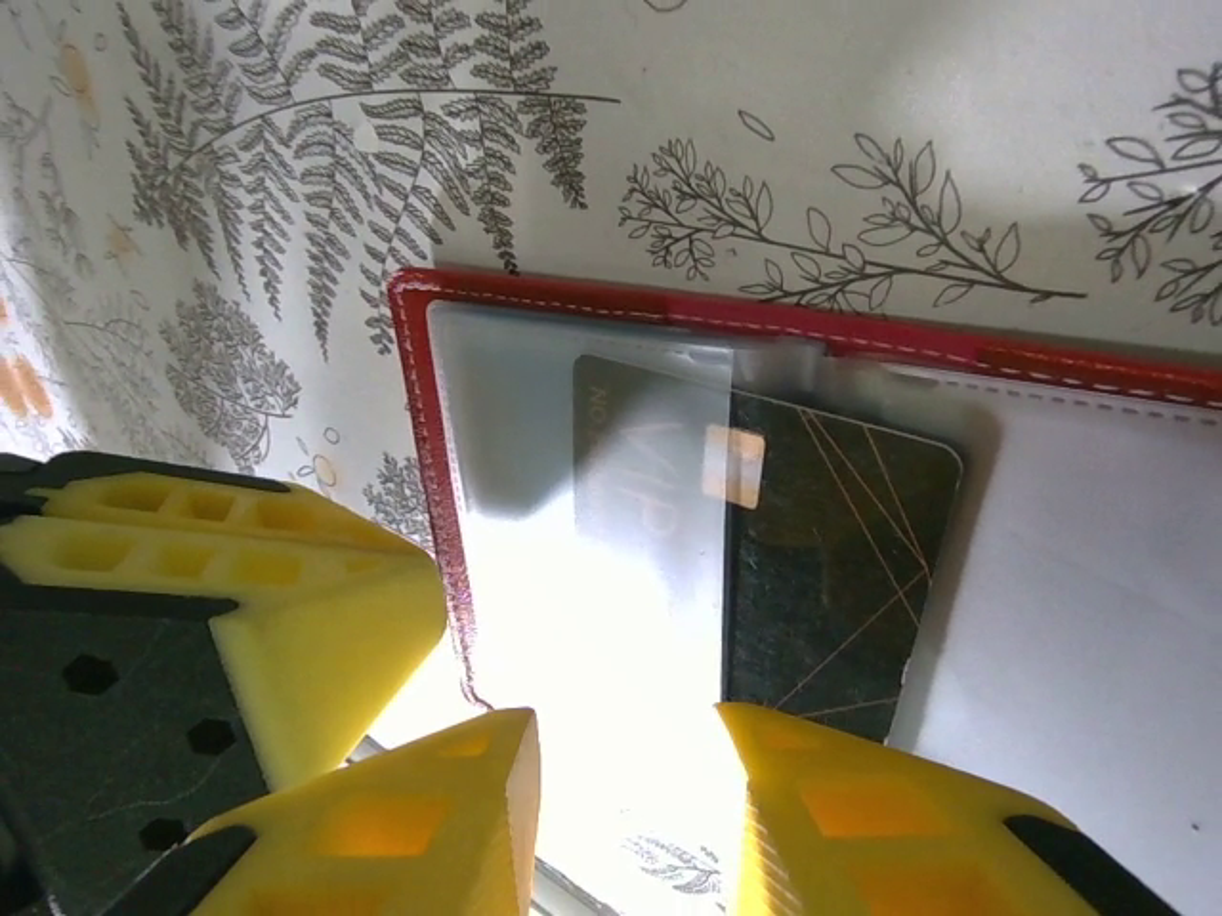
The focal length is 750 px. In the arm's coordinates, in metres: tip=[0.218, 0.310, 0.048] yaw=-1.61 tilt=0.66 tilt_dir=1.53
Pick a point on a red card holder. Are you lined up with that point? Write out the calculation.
Red card holder: pixel (850, 334)
Going straight down, the gripper lands at: (738, 627)
Offset right in the image ≈ 0.010 m
Offset up in the image ≈ 0.046 m
Image right, in the arm's axes = (cos(yaw), sin(yaw)) = (cos(-1.61), sin(-1.61)) = (-0.039, -0.999)
Image up, in the arm's axes = (-sin(yaw), cos(yaw)) = (0.999, -0.039)
Move = offset right · image right + offset up · image up = 0.010 · (-0.039, -0.999) + 0.046 · (0.999, -0.039) = (0.046, -0.012) m
Goal = tip + move = (0.218, 0.310) + (0.046, -0.012) = (0.264, 0.298) m
Distance to move = √(0.046² + (-0.012)²) = 0.048 m
Lined up (within 0.02 m)? 0.048 ≥ 0.02, so no
